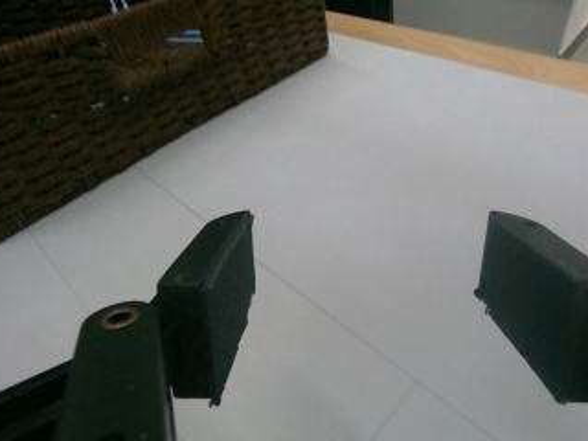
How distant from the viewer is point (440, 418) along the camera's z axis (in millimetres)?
174

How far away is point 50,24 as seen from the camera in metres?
0.49

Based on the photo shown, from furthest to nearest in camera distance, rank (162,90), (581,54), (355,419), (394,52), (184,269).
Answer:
(581,54) > (394,52) > (162,90) > (355,419) > (184,269)

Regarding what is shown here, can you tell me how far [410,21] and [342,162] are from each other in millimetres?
1773

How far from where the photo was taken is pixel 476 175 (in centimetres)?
27.6

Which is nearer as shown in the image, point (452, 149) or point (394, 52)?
point (452, 149)

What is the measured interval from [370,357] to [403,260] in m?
0.07

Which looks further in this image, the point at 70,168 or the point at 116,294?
the point at 70,168

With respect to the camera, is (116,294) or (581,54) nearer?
(116,294)

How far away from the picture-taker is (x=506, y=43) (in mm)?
1546

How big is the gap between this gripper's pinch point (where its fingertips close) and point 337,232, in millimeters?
152

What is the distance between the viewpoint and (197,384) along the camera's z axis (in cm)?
7.5

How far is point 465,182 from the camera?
27.3 centimetres

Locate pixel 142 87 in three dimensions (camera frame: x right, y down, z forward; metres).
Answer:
(-0.120, -0.106, 0.330)

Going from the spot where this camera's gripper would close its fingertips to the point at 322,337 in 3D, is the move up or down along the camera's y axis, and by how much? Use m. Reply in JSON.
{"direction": "down", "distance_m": 0.056}

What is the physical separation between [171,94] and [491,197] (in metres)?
0.27

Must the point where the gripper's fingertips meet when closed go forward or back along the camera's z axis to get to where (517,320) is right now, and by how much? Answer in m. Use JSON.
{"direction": "back", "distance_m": 0.028}

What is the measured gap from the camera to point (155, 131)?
0.36 meters

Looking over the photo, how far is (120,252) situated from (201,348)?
0.24 meters

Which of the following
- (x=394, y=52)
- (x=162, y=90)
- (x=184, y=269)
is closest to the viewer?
(x=184, y=269)

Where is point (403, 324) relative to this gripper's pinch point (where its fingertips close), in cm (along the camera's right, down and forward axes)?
(3.9, 4.9, 9.8)

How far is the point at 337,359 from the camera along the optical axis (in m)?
0.20

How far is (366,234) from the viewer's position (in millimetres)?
257

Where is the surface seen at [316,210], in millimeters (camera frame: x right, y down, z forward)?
(17, -7, 280)

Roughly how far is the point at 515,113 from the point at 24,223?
1.307ft

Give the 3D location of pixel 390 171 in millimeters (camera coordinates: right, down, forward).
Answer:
(73, -37, 295)

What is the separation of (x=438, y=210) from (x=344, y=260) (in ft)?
0.24
